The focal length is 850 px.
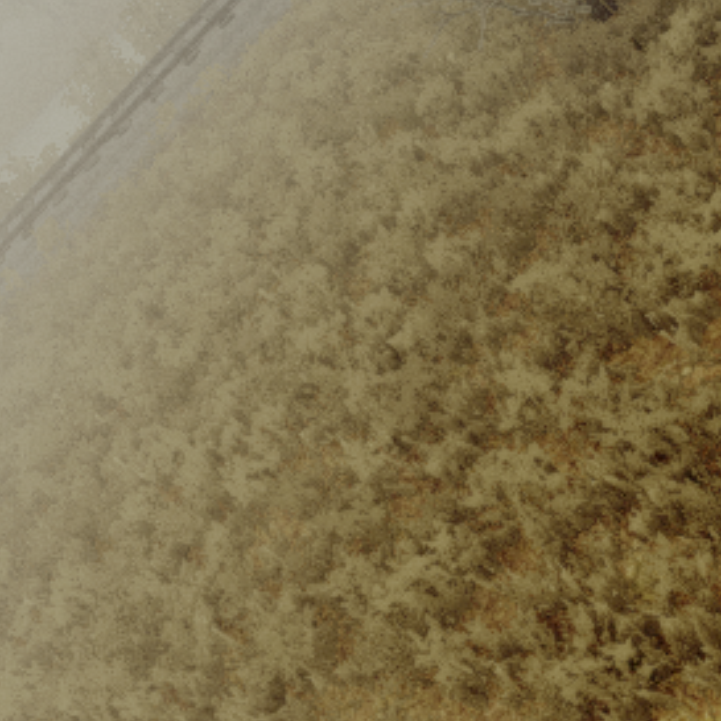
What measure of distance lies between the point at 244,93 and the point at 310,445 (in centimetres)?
850

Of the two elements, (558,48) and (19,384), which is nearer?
(558,48)

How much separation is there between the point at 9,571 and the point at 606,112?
809 cm

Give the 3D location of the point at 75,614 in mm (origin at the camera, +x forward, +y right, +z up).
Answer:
(8189, -2835, -2465)

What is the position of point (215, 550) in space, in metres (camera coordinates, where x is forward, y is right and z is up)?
(7.25, -1.28, -1.59)

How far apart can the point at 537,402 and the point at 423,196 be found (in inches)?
122

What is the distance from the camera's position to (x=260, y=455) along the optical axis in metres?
8.01

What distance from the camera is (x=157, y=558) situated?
313 inches

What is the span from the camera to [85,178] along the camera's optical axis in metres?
16.2

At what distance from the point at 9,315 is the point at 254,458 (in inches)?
375

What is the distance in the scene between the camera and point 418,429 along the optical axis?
7.05 m

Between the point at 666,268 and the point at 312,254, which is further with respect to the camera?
the point at 312,254

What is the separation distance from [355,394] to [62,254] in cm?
949

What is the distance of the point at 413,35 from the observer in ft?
35.4

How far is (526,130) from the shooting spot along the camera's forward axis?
771 cm

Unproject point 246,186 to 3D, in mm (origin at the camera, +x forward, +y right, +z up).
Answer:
(10790, -1527, 2300)

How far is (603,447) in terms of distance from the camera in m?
5.68

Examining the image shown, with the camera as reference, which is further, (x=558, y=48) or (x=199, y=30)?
(x=199, y=30)

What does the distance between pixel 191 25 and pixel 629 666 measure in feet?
53.2

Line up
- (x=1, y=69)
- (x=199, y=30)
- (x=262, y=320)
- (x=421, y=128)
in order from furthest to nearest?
1. (x=1, y=69)
2. (x=199, y=30)
3. (x=421, y=128)
4. (x=262, y=320)

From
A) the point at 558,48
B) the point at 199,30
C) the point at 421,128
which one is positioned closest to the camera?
the point at 558,48

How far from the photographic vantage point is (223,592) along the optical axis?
7.35 m

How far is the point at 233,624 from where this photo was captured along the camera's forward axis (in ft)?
23.6
